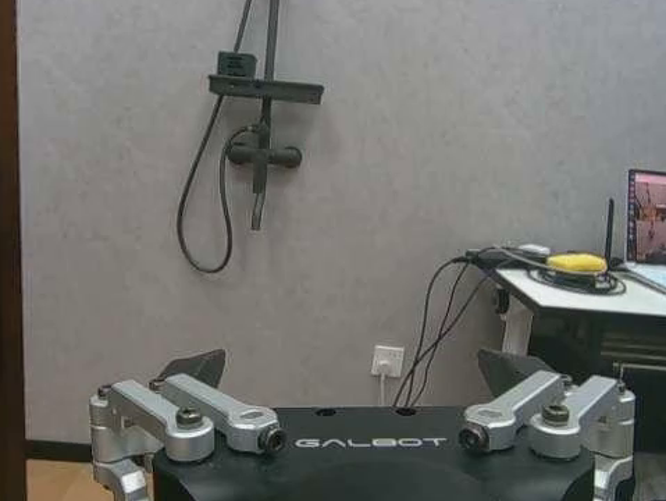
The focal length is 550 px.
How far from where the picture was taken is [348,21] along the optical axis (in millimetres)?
1389

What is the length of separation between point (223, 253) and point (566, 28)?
108.5 centimetres

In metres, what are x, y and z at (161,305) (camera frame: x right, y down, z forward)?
(-0.475, 0.152, 1.521)

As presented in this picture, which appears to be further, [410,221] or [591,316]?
[410,221]

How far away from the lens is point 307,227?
4.899ft

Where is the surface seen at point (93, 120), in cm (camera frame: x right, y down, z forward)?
(-62.6, -34.0, 141.2)

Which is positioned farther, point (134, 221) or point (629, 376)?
point (134, 221)

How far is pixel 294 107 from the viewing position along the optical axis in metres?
1.427

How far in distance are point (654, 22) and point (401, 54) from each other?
0.669 m

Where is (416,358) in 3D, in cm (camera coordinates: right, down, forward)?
(23.2, 30.0, 154.7)

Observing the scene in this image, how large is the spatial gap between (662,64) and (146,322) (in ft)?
5.108

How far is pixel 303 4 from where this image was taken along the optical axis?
1.377m

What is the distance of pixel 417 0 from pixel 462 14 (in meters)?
0.121

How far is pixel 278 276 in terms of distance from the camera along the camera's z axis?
1.517 meters

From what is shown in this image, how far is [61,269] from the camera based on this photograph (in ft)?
4.884

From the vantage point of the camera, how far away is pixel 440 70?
1423mm

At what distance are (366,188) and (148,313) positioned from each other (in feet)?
2.283

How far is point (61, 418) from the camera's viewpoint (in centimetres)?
157.5

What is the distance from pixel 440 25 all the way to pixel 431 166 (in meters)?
0.361

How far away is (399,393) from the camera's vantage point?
62.41 inches

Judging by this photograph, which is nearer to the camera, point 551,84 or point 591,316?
point 591,316
